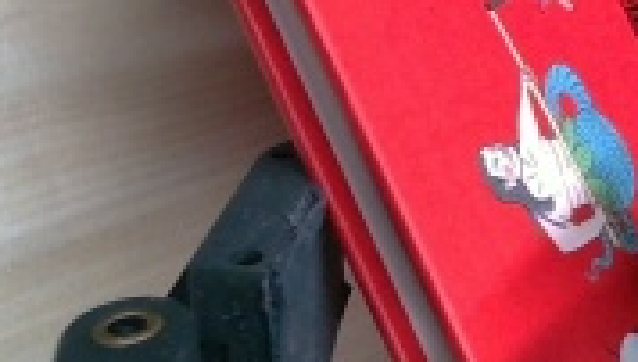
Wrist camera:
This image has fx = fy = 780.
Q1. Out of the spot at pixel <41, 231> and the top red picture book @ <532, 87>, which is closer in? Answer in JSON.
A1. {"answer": "top red picture book @ <532, 87>"}

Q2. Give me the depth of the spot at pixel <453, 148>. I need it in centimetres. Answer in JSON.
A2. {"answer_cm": 9.0}

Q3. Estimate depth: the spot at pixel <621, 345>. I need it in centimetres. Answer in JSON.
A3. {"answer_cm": 9.6}

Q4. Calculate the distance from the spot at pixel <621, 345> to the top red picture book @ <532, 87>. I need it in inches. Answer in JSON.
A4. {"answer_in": 1.5}

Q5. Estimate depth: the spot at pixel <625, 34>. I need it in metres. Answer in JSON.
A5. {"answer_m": 0.145}

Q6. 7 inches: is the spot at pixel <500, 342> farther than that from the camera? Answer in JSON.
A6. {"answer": false}

